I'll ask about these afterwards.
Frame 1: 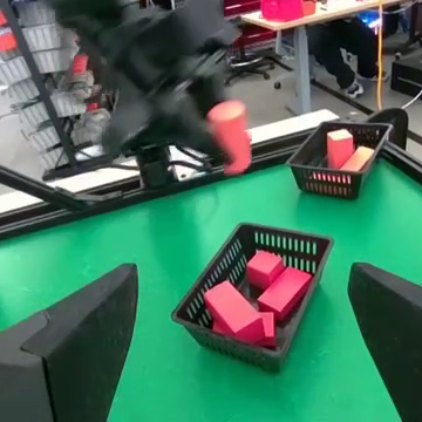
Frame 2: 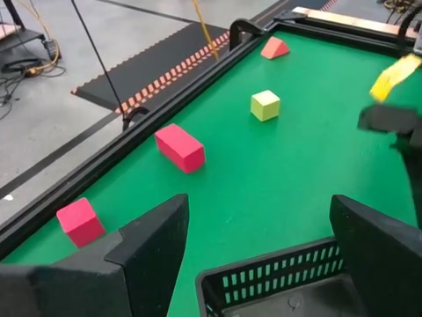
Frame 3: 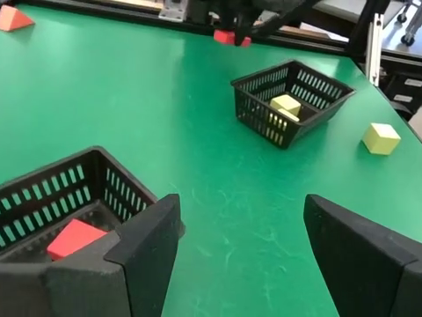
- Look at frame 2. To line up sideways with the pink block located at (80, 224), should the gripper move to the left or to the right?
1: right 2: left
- 2
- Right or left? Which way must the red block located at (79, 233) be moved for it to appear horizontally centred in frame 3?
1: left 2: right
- 2
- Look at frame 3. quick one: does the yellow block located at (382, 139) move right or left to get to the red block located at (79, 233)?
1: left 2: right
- 1
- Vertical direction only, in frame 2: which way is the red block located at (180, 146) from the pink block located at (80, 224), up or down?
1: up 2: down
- 1
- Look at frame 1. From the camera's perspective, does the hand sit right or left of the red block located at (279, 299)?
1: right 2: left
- 2
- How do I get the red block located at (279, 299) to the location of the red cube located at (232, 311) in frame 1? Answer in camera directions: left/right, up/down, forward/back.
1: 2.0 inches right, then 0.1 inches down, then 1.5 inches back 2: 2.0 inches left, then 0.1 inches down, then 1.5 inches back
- 2
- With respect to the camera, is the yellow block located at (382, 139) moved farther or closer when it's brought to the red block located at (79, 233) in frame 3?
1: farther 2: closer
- 2
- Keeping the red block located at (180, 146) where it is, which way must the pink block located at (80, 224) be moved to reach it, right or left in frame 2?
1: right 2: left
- 1
